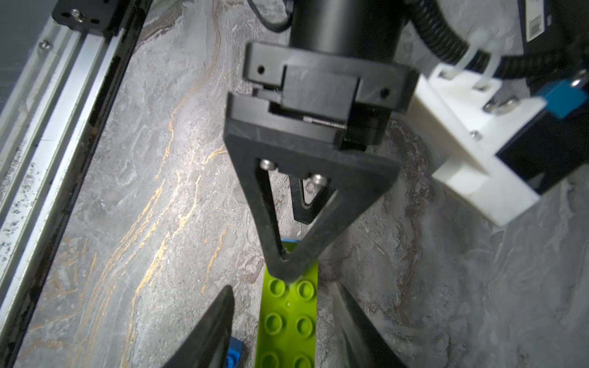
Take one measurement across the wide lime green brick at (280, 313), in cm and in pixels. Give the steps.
True size ~ 3.1 cm
Opposite edges: (259, 313), (316, 315)
Apparent size = sqrt((316 - 259)**2 + (315 - 313)**2) = 57 px
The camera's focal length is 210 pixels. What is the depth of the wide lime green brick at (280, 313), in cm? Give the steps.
Distance from the camera = focal length * true size / apparent size = 210 * 3.1 / 57 = 11.4 cm
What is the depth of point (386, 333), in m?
0.218
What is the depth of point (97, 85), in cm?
24.5
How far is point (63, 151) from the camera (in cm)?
22.7
